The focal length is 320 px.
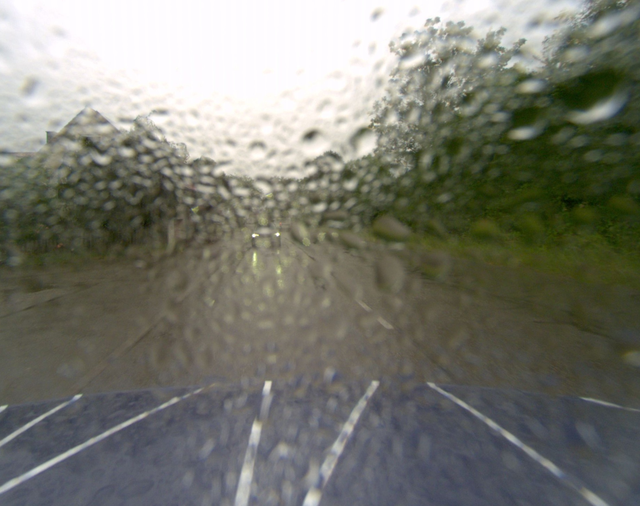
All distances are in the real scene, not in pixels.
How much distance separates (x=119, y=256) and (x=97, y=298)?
29.1ft

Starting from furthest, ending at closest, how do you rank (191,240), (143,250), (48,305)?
1. (191,240)
2. (143,250)
3. (48,305)

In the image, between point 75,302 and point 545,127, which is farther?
point 545,127

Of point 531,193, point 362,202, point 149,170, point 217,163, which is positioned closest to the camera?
point 531,193

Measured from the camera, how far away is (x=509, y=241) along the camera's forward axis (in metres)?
12.1

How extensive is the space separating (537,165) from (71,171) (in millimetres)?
19370

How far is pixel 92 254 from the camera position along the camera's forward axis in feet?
45.1

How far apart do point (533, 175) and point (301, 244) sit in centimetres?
1211

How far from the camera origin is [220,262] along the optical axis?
1256cm

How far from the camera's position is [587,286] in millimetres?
8114

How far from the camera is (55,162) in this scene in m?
16.0

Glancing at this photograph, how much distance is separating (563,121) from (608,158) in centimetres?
173

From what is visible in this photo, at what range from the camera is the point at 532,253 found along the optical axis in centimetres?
993

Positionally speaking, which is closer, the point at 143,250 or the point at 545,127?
the point at 545,127

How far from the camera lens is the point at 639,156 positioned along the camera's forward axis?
30.2 ft

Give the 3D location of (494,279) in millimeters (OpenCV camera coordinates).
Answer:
(5161, 726, 10817)

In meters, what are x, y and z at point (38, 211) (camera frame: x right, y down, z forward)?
(-13.23, -1.87, 12.83)

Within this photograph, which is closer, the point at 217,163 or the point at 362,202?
the point at 362,202

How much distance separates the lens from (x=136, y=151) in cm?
1366

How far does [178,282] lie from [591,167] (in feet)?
38.9

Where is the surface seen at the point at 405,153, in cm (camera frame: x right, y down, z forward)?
(498, -608, 1992)

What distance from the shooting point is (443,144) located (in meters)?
15.8

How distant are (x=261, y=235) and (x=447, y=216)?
9.84m
